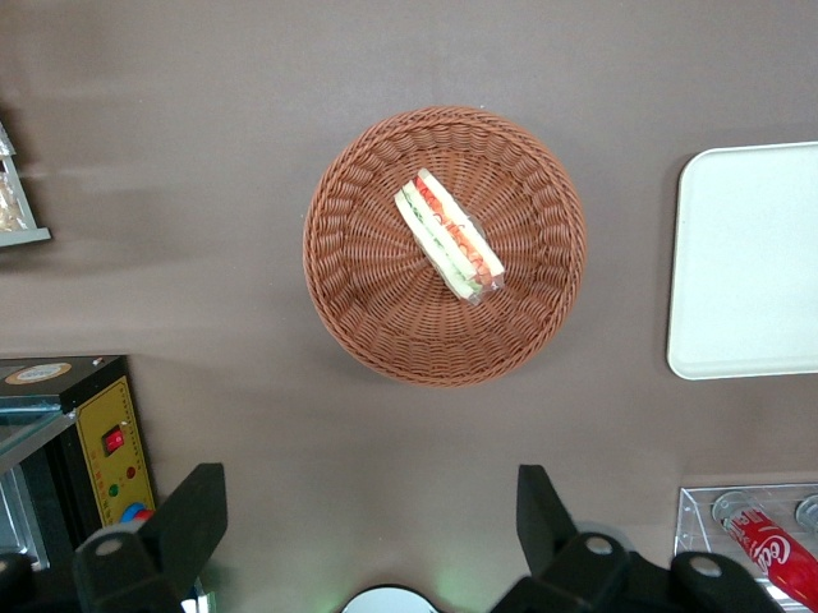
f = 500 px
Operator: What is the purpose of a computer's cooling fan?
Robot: To prevent components from overheating
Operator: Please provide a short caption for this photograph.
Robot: Overhead view of a robot's tabletop workspace
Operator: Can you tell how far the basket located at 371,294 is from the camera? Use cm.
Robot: 56.8 cm.
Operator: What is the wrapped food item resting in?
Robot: It is resting in a round woven basket.
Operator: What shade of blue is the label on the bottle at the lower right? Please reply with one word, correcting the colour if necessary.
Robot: Red
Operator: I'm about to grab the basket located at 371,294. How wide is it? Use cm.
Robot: 28.5 cm.
